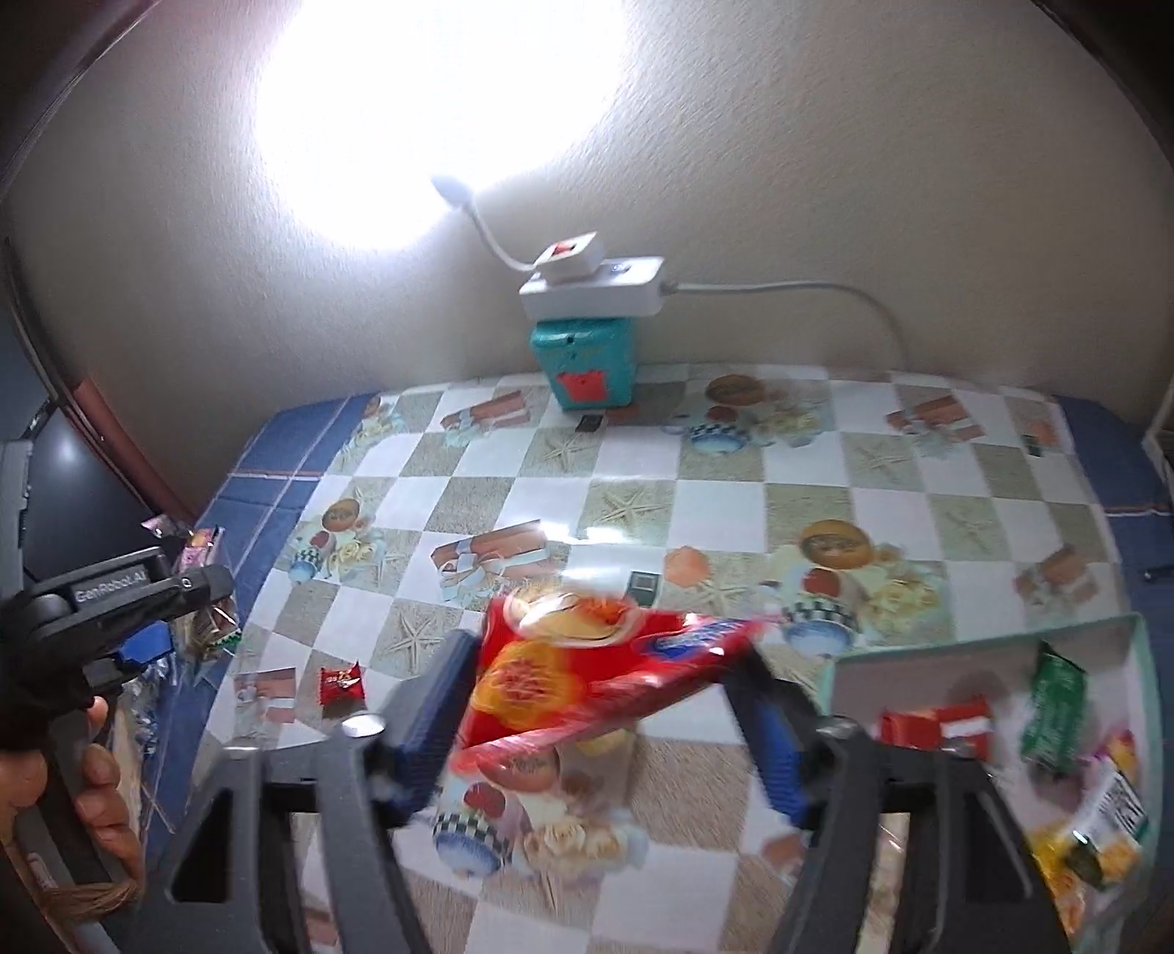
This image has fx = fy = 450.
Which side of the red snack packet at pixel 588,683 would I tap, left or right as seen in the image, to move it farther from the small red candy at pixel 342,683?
left
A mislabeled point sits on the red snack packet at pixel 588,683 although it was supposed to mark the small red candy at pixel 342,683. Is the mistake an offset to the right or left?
right
